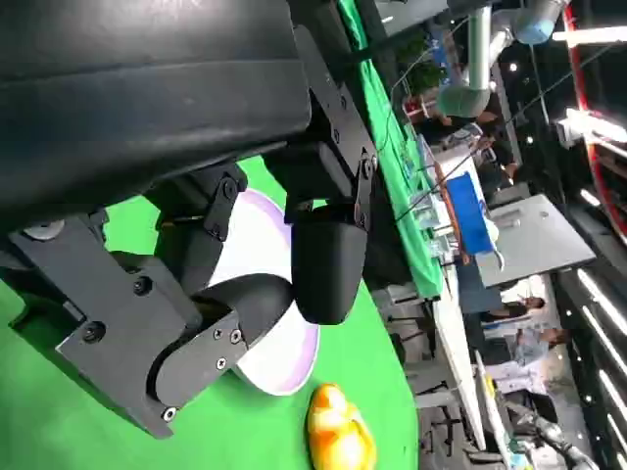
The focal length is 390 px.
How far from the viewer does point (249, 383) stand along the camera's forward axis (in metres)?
0.307

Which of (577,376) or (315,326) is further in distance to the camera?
(577,376)

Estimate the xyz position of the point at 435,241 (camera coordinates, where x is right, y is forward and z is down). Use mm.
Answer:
(318, 1053, 13)

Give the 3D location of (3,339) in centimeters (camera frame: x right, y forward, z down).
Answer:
(-14.7, 17.8, 4.8)

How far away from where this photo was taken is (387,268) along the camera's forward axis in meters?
1.062

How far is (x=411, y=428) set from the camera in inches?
28.25

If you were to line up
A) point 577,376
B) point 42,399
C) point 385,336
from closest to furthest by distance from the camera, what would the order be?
point 42,399 → point 385,336 → point 577,376

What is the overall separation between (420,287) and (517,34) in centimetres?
108.2

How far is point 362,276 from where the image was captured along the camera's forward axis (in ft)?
3.599

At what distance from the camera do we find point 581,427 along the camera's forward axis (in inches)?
159.74

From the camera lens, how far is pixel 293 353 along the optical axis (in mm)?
401

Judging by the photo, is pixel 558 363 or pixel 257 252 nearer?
pixel 257 252

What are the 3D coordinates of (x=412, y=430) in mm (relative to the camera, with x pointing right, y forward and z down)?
(177, 720, 366)

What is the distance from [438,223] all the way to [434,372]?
607 millimetres

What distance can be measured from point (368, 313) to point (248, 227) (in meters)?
0.372

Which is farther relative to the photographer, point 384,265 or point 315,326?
point 384,265

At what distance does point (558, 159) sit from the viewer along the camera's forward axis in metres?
4.416

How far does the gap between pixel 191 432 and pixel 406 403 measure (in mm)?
571

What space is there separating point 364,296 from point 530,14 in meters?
1.324

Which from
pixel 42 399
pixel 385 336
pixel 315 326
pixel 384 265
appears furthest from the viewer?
pixel 384 265

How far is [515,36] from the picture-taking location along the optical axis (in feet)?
4.717

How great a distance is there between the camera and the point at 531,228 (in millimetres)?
1314

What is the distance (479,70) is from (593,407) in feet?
14.130
